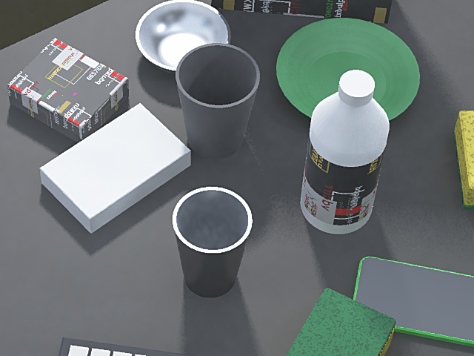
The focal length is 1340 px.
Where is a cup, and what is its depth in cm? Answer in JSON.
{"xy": [211, 230], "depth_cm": 121.9}
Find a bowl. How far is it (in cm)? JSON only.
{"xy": [178, 31], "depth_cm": 140.2}
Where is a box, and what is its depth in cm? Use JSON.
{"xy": [115, 167], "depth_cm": 127.1}
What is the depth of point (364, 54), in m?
1.394
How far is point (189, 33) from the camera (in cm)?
140.3
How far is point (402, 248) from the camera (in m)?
1.261
